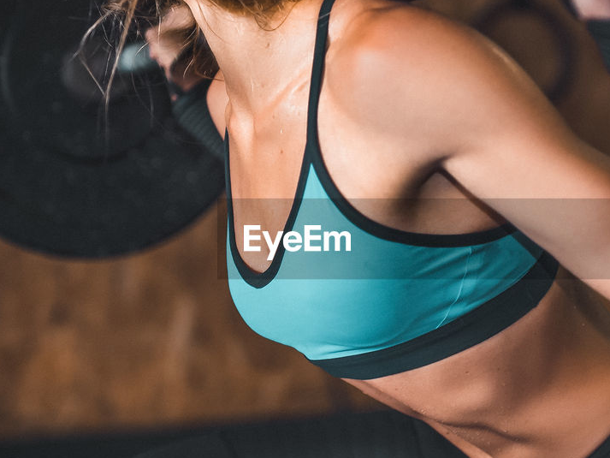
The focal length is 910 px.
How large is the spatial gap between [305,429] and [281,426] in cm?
3

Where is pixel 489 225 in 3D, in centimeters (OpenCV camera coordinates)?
(16, 0, 80)

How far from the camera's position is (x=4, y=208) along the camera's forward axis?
4.39ft

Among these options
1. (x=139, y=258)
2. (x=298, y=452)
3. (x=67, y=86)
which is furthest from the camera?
(x=139, y=258)

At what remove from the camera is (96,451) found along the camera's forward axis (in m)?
2.42

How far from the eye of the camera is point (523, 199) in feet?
2.24

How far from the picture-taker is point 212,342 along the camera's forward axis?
8.25 ft

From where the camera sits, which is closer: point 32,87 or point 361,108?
point 361,108

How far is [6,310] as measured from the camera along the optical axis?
2.42m

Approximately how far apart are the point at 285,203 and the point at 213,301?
1.69 metres

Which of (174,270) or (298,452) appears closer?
(298,452)

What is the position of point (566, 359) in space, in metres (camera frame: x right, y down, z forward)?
(0.24, 0.12, 0.83)

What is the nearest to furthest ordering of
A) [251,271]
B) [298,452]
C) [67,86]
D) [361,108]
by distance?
[361,108] → [251,271] → [298,452] → [67,86]

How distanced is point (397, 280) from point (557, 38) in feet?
6.10

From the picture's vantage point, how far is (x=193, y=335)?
2508mm

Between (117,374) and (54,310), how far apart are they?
0.78ft

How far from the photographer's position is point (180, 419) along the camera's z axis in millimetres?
2503

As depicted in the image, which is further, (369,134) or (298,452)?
(298,452)

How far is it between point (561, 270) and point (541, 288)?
0.23ft

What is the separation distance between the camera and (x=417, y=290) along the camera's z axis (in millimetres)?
791

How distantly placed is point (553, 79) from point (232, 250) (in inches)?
71.0

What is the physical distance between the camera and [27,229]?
1335mm

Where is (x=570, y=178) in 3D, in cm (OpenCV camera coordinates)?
(20, -4, 66)
